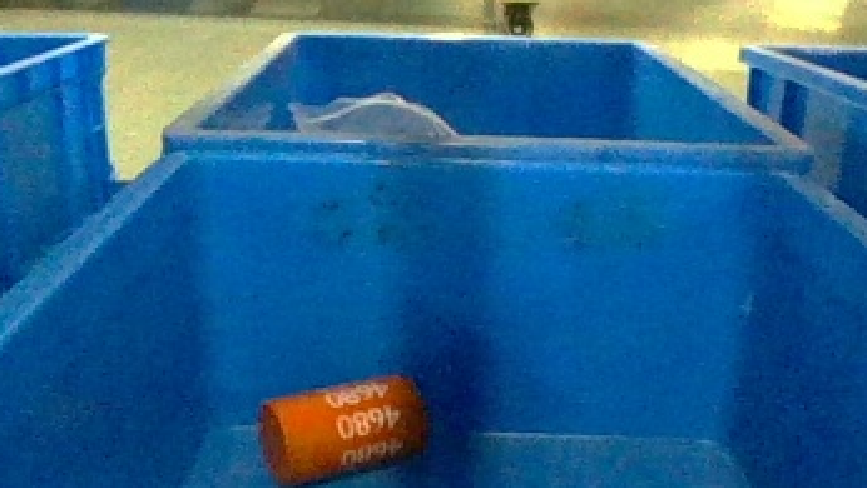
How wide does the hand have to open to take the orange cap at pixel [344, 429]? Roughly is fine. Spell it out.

Five centimetres.

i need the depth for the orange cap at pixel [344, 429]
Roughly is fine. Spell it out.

Fifty-one centimetres.

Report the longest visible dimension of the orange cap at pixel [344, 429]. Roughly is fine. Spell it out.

Nine centimetres.

